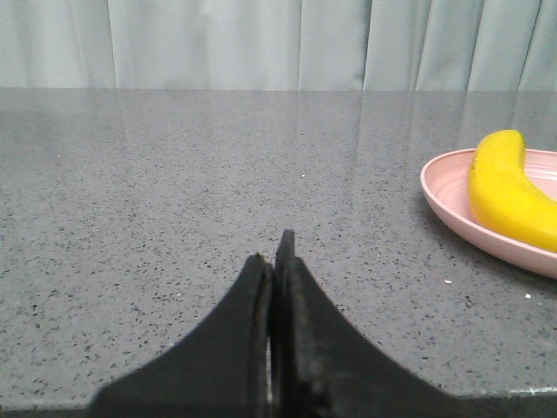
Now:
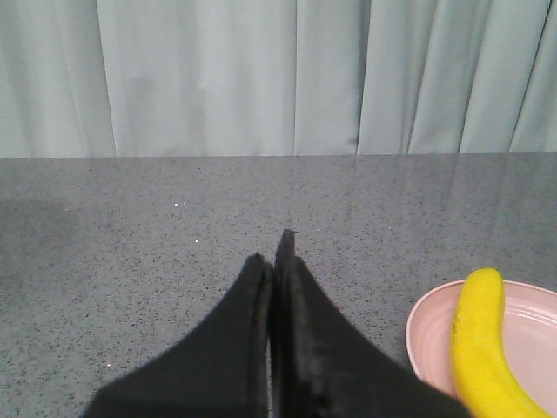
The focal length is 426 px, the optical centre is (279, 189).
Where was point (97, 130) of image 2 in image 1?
[98, 59]
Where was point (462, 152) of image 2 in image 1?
[471, 90]
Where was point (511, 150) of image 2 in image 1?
[520, 88]
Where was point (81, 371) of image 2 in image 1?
[73, 213]
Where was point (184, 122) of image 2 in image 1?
[186, 52]
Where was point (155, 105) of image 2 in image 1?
[157, 32]
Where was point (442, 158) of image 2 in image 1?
[450, 93]
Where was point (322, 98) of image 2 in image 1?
[327, 27]
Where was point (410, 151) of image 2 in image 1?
[417, 87]
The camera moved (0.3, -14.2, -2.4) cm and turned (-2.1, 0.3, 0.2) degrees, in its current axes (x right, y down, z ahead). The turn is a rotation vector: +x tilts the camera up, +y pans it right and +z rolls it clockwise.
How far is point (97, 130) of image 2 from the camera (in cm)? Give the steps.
In image 1: (98, 59)
Lens distortion: small
Without the rotation = (98, 59) rotated by (2.1, -0.3, -0.2) degrees = (93, 42)
Shift in y = 42 − 130 = -88 px
Pixels from centre = 42 − 189 = -147 px
Depth = (focal length × move down − pixels from centre × move ahead) / shift = (426 × (-14.2) − (-147) × (-2.4)) / (-88) = (-6049.2 − 352.8) / (-88) = -6402 / (-88) = 72.8 cm
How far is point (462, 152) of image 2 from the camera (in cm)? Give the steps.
In image 1: (471, 90)
Lens distortion: small
Without the rotation = (471, 90) rotated by (2.1, -0.3, -0.2) degrees = (470, 73)
Shift in y = 73 − 152 = -79 px
Pixels from centre = 73 − 189 = -116 px
Depth = (focal length × move down − pixels from centre × move ahead) / shift = (426 × (-14.2) − (-116) × (-2.4)) / (-79) = (-6049.2 − 278.4) / (-79) = -6327.6 / (-79) = 80.1 cm
